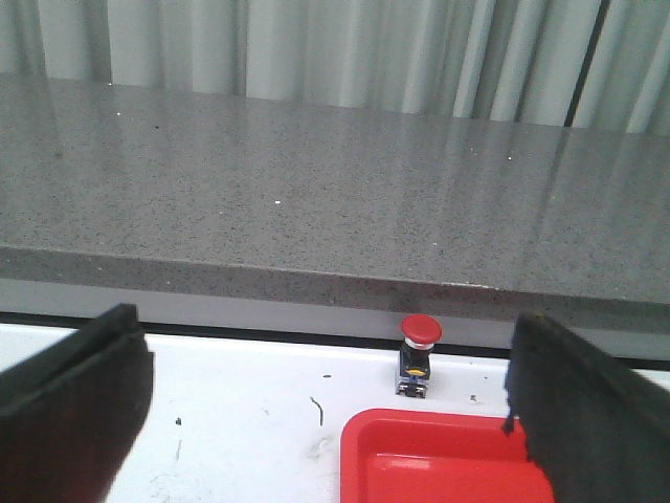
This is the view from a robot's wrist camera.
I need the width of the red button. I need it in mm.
37
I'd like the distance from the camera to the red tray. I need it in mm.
444
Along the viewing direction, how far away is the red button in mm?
484
